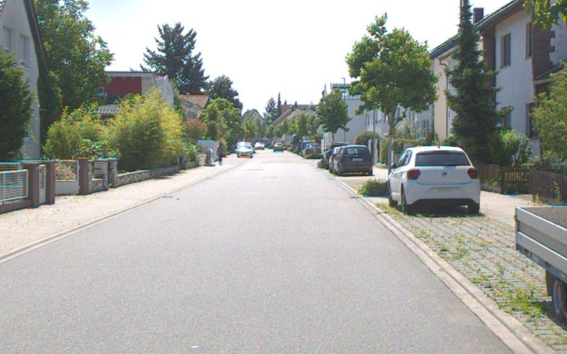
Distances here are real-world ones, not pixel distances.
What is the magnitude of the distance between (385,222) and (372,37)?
1247cm

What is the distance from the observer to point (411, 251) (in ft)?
47.2

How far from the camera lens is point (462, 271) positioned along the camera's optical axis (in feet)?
39.4

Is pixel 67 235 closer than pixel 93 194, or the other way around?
pixel 67 235

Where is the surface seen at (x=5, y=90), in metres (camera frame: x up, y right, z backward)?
(2.57, -8.61, -30.28)

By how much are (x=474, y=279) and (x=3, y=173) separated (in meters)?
17.3

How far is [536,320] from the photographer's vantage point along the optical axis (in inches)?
342

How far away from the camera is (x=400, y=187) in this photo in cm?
2254

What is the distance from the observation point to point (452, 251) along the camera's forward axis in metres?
14.0

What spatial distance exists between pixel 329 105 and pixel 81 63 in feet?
72.1

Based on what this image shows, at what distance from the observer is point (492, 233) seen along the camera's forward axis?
54.8 ft

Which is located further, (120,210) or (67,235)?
(120,210)

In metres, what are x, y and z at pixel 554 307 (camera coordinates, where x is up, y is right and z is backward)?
(-1.17, 2.54, -9.17)

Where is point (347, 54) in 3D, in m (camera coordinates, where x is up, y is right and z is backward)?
(3.76, 2.04, -31.37)

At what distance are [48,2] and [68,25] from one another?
340 centimetres

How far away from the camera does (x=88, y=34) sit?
5277 centimetres

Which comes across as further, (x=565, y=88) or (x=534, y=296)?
(x=565, y=88)

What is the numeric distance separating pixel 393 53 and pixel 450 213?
9396 millimetres

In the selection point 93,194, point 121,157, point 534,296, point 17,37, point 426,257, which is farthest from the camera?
point 121,157

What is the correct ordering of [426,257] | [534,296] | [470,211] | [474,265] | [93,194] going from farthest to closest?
[93,194], [470,211], [426,257], [474,265], [534,296]

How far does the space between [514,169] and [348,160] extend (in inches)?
771

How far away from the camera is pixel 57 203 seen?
2492 cm

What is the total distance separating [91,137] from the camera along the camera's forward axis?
143ft
